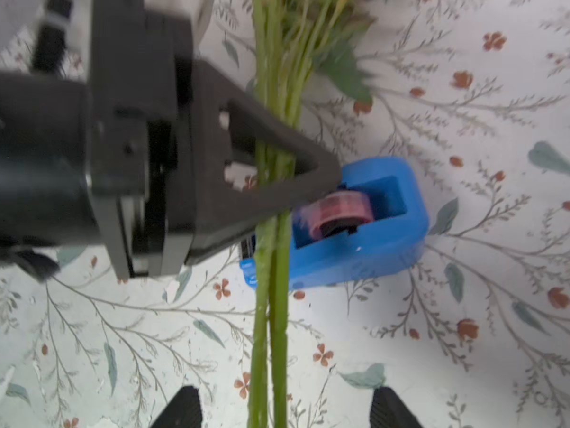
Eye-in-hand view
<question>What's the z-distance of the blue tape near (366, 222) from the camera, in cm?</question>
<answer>Its depth is about 17.5 cm.</answer>
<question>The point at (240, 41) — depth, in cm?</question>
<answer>31.2 cm from the camera.</answer>
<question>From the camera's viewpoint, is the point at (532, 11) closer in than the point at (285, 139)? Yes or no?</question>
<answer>no</answer>
